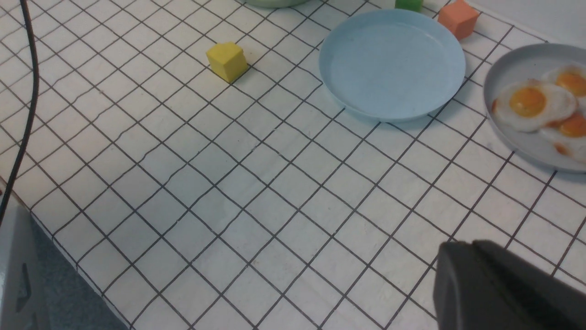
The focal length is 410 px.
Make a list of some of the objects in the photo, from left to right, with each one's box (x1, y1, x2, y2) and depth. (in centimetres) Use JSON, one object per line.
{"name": "yellow cube", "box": [206, 42, 248, 83], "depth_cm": 53.9}
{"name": "light blue plate", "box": [319, 9, 466, 121], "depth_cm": 56.1}
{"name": "orange cube", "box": [438, 0, 479, 40], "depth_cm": 55.2}
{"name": "gray plate", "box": [484, 44, 586, 172], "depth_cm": 54.4}
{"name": "fried egg", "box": [492, 79, 578, 132], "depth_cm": 50.0}

